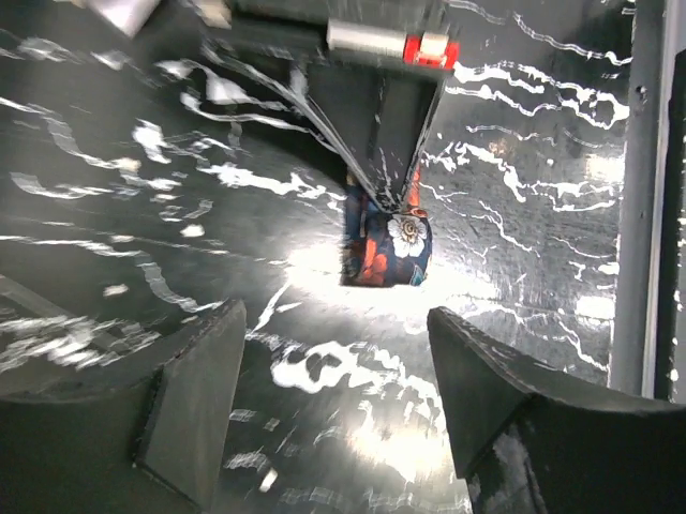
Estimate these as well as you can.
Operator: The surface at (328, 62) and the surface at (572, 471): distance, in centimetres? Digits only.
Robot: 15.9
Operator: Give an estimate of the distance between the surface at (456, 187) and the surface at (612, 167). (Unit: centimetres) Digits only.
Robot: 11.1
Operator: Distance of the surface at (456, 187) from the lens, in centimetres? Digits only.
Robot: 24.9
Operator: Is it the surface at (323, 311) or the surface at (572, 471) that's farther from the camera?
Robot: surface at (323, 311)
